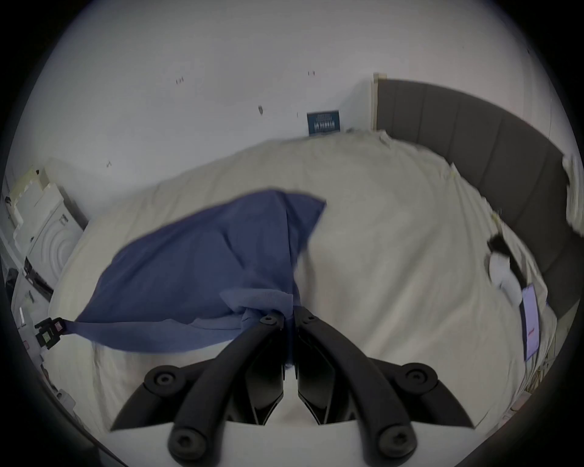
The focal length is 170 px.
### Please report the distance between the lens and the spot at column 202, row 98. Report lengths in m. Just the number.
0.566

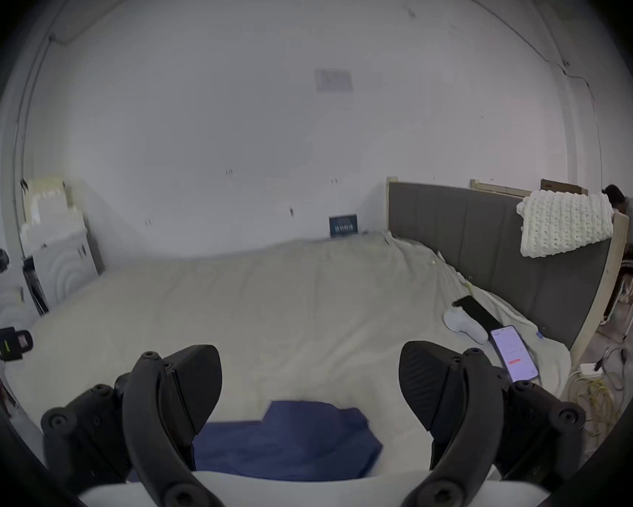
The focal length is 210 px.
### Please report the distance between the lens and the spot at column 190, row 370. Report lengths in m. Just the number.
0.069

